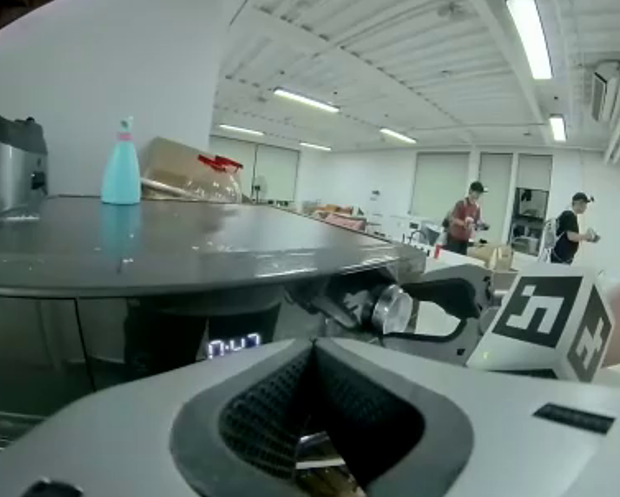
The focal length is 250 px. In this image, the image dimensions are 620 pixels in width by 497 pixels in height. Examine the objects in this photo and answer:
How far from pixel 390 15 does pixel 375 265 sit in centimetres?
259.0

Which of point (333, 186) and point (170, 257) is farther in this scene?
point (333, 186)

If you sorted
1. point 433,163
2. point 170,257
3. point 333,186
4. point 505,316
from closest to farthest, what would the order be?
point 505,316 < point 170,257 < point 433,163 < point 333,186

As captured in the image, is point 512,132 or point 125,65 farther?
point 512,132

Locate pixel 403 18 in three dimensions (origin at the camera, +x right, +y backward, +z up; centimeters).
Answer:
(87.4, -164.0, 208.5)

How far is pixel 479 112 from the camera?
129.37 inches

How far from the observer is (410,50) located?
2140mm

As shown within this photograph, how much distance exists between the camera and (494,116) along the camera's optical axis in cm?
323.4

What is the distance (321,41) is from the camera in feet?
7.251

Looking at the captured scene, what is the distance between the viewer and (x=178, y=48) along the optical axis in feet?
3.867

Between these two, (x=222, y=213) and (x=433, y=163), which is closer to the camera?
(x=222, y=213)

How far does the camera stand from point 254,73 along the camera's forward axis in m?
3.222

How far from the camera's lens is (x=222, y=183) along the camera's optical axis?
0.920 metres

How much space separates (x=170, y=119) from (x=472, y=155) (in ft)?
16.048

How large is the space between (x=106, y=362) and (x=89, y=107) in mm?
1596

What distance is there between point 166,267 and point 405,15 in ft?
8.868

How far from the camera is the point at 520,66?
1580mm

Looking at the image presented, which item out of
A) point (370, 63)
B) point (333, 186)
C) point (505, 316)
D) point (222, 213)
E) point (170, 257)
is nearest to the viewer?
point (505, 316)

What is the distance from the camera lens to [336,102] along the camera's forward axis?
3.972 m

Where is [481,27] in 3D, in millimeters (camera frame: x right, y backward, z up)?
(1563, -1448, 1946)

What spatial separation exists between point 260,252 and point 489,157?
5340 millimetres

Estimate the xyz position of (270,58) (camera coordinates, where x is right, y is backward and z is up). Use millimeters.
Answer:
(-534, -2717, 2506)

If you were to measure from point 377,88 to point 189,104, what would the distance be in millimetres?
2834
